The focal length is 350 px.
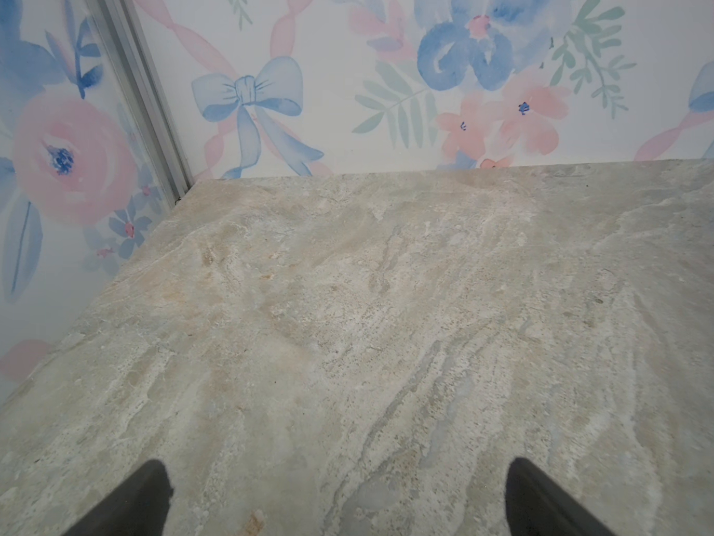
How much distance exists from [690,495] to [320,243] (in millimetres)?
278

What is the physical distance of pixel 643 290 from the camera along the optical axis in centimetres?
25.9

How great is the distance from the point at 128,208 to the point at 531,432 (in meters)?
0.454

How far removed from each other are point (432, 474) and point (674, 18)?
17.74 inches

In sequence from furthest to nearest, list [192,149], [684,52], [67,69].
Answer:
[192,149] > [684,52] > [67,69]

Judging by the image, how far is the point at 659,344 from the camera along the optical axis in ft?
0.736

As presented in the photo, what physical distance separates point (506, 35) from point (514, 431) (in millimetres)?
360

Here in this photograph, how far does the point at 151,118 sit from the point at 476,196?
0.395 metres

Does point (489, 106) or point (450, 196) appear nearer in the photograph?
point (450, 196)

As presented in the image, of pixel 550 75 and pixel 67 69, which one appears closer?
pixel 67 69

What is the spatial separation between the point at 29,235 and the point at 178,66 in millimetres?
241

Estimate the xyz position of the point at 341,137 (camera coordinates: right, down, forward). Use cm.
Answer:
(-2.1, -15.2, 44.0)

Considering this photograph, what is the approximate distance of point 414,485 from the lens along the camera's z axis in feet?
0.559

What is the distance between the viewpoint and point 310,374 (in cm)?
22.3

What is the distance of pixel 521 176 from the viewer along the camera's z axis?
0.402 m

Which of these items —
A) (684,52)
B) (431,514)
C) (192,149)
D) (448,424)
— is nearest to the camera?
(431,514)

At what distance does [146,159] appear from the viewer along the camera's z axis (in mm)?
438

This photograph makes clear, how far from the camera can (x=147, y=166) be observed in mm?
439

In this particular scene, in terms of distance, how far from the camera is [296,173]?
1.553ft

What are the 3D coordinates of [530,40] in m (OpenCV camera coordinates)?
(0.175, -0.216, 0.371)

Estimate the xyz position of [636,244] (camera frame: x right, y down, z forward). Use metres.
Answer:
(0.227, -0.018, 0.298)

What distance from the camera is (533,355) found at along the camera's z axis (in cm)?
22.3

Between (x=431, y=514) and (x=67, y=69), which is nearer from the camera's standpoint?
(x=431, y=514)
